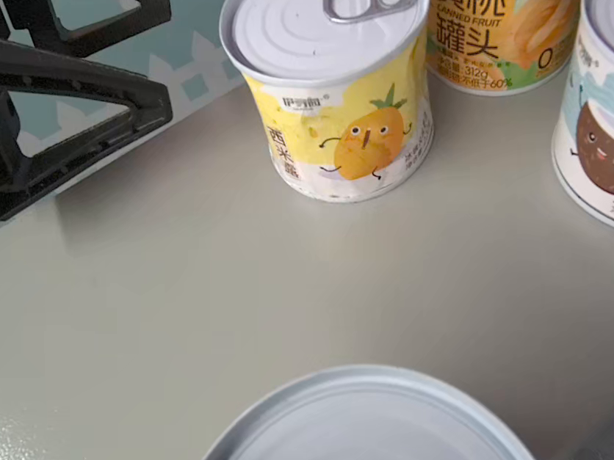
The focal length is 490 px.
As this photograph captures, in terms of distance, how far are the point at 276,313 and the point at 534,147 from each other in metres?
0.123

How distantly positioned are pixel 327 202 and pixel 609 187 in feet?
0.349

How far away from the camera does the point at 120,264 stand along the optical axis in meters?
0.216

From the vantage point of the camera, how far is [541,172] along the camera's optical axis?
0.621 ft

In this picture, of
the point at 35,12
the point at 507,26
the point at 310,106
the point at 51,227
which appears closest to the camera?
the point at 310,106

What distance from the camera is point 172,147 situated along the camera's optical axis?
0.800 feet

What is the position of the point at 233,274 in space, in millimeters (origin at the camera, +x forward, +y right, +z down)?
(200, -28, 16)

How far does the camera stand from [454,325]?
166 millimetres

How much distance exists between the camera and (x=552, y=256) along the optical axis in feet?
0.556

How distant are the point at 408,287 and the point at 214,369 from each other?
7.5 centimetres

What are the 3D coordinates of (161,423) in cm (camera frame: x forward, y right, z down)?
(17.6, -4.9, 6.2)

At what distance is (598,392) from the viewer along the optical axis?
0.143m

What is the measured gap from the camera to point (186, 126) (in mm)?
249

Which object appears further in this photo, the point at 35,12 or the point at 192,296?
the point at 35,12

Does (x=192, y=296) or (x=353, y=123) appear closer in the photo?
(x=353, y=123)

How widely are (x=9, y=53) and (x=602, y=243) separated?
0.215 metres

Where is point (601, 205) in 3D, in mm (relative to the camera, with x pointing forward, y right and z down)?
(168, 107, -9)

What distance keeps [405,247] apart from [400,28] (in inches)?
2.89

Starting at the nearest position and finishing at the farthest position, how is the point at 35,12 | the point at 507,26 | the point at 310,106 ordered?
the point at 310,106 < the point at 507,26 < the point at 35,12

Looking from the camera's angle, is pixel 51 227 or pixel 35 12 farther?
pixel 35 12

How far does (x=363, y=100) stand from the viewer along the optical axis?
0.162m

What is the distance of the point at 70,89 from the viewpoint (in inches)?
7.51

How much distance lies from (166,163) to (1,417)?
114 millimetres
